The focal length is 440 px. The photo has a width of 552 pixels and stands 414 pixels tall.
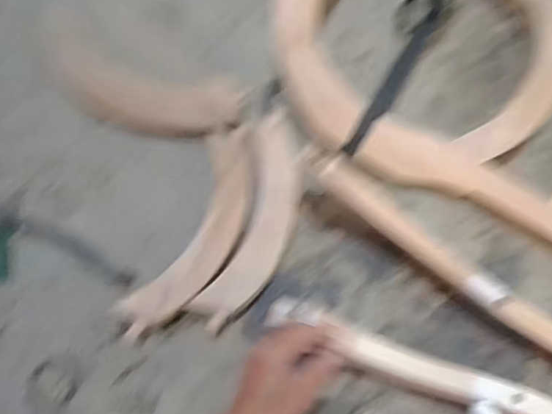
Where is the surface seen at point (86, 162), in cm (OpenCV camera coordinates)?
(-29.6, -6.9, 75.7)

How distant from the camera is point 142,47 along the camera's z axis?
2.369 ft

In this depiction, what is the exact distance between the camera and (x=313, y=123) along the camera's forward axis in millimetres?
651

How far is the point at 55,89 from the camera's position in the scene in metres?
0.798

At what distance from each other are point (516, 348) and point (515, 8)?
57.5 centimetres

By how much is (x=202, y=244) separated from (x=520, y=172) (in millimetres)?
493

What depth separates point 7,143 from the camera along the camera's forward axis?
79.8 centimetres

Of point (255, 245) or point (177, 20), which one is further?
point (177, 20)

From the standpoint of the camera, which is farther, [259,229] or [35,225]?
[35,225]

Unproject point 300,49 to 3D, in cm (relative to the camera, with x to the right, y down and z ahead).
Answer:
(3.9, -22.4, 64.6)

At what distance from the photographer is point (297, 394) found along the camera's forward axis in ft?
1.315

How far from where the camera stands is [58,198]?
745mm

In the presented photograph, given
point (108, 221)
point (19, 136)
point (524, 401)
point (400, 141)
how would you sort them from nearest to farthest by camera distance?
point (524, 401) < point (400, 141) < point (108, 221) < point (19, 136)

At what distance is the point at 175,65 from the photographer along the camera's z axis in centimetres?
72.6

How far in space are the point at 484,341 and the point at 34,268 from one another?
68.0 cm

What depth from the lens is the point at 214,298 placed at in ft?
2.083

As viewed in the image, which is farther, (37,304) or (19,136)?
(19,136)

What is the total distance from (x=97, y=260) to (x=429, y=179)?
0.514 metres

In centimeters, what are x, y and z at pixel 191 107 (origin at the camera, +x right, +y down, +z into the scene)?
(-12.5, -15.1, 71.5)

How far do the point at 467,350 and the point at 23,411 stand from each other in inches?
25.17

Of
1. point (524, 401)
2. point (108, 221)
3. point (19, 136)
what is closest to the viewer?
point (524, 401)

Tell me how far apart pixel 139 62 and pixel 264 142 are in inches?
9.03

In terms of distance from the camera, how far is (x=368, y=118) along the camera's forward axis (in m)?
0.663
